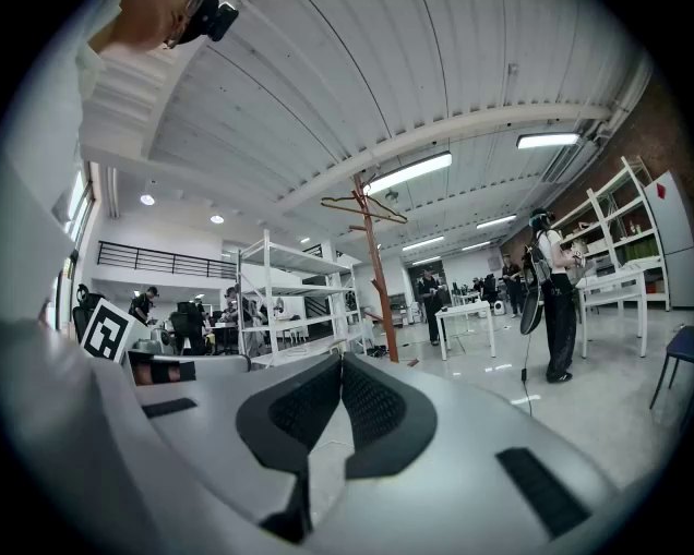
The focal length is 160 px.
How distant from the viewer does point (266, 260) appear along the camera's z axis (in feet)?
5.093

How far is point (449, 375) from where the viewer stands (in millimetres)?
1765

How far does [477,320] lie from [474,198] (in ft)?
11.189

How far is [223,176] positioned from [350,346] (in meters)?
3.628

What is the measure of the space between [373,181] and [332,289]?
1616 mm

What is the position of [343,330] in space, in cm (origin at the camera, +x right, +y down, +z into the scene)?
(-7.7, 109.0, 327.0)

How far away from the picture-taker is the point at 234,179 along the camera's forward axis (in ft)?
5.794

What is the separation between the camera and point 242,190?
6.560 ft

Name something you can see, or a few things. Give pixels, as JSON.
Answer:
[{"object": "wooden hanger", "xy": [362, 205]}]

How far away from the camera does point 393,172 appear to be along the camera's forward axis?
176.8 centimetres

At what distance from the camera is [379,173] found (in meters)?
2.170

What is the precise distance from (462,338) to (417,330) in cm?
186.3

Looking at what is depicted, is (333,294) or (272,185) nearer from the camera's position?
(272,185)

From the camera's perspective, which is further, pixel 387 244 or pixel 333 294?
pixel 387 244

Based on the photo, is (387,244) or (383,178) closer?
(383,178)

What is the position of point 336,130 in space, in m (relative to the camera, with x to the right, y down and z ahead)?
(-0.111, -1.605, 1.431)

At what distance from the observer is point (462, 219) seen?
401.4cm

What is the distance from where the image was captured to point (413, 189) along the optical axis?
264.9 centimetres
